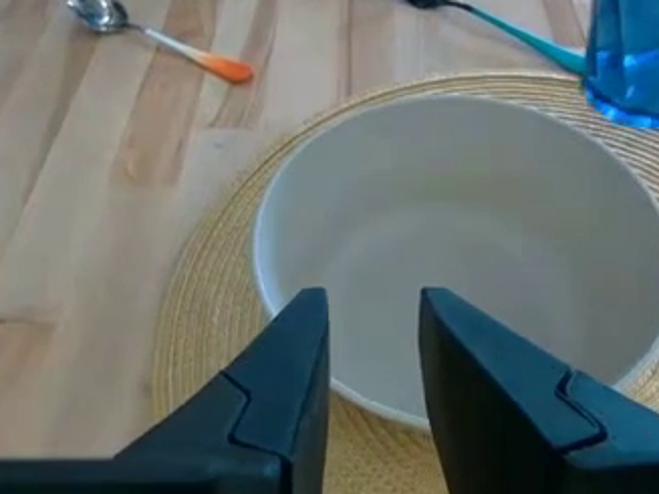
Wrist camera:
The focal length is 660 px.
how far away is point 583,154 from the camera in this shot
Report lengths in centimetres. 29.6 cm
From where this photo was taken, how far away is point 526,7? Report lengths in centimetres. 47.6 cm
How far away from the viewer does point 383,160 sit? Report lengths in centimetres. 32.7 cm
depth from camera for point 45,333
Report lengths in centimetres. 32.4 cm
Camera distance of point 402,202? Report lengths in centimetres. 34.1 cm
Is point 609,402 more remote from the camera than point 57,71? no
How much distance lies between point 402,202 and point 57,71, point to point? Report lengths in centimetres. 27.4 cm
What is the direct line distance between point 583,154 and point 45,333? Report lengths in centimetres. 27.0 cm
